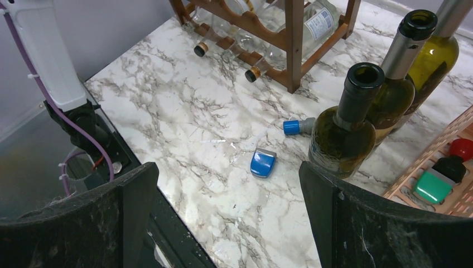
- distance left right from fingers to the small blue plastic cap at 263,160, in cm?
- Right: 5.5 centimetres
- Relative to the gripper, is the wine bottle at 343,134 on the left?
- Nope
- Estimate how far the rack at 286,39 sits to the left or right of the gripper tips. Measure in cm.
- Right: 9.2 centimetres
